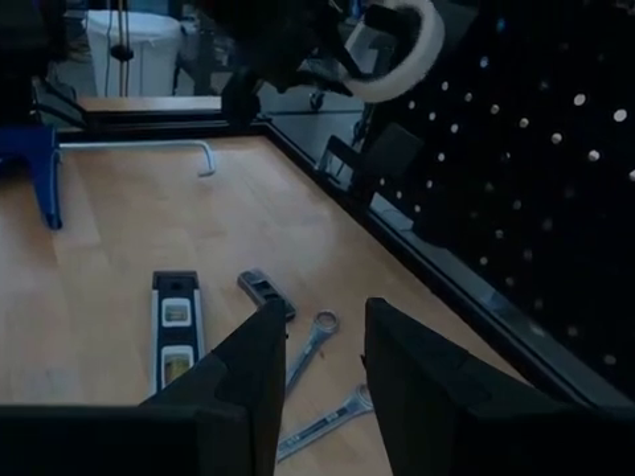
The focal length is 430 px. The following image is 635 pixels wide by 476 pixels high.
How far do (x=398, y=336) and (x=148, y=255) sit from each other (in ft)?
1.250

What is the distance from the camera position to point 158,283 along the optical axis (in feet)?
1.222

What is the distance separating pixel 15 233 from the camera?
39.7 centimetres

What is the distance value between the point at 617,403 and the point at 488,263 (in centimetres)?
14.9

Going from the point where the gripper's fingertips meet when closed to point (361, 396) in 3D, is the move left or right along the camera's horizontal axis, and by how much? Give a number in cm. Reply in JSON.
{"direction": "right", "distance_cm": 3.3}

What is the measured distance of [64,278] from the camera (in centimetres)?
36.7

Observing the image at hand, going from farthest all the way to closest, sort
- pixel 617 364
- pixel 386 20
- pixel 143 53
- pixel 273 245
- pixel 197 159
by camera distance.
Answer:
pixel 143 53, pixel 197 159, pixel 273 245, pixel 386 20, pixel 617 364

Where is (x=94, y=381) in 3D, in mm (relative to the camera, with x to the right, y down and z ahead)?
(-160, 103, 295)

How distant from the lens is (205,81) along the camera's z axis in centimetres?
229.7

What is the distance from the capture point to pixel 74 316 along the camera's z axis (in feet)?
1.105

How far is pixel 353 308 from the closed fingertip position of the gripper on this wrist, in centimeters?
31.9

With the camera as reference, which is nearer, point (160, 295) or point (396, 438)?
point (396, 438)

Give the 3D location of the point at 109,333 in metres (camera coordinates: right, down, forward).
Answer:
(-0.167, 0.077, 0.332)

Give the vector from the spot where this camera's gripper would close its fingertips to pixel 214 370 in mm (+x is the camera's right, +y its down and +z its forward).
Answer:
(-17, 2, -43)

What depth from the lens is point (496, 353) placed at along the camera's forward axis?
0.419 m

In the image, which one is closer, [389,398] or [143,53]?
[389,398]

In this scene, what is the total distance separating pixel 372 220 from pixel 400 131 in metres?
0.112

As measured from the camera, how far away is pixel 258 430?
6.6cm

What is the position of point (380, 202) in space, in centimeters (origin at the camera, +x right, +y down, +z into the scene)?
(7.9, -4.4, 55.8)

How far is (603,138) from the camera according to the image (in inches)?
13.61

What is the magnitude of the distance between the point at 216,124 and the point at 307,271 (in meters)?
0.351

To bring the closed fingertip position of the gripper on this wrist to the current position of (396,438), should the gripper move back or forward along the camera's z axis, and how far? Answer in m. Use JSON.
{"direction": "back", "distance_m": 0.028}

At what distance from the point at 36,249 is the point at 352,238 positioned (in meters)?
0.338

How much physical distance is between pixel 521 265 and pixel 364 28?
0.262 m

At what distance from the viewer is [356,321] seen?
16.15 inches

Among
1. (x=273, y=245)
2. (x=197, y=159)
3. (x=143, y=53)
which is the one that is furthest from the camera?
(x=143, y=53)

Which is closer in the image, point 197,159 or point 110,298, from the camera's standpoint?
point 110,298
